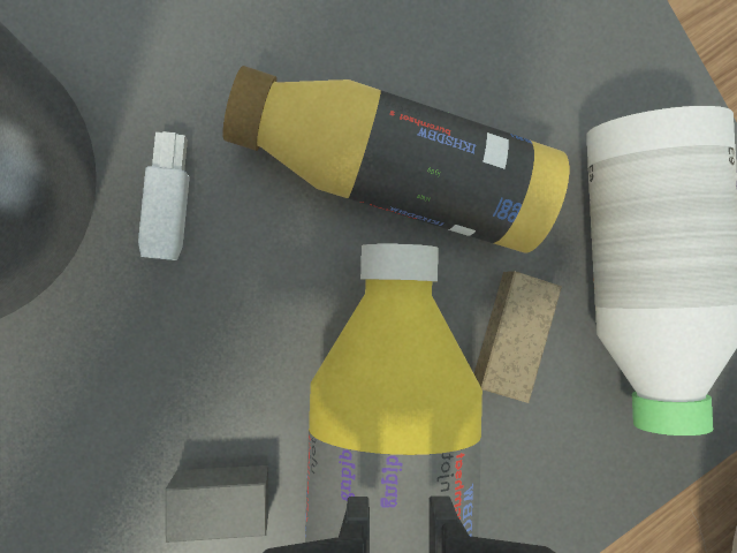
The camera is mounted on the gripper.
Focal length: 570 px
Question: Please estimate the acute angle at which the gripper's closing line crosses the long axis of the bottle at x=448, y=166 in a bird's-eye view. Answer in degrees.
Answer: 16 degrees

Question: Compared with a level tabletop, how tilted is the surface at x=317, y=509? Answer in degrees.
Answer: 65 degrees

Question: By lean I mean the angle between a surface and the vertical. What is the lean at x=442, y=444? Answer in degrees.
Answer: 71 degrees

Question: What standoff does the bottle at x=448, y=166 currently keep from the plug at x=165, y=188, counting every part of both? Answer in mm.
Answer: 18 millimeters

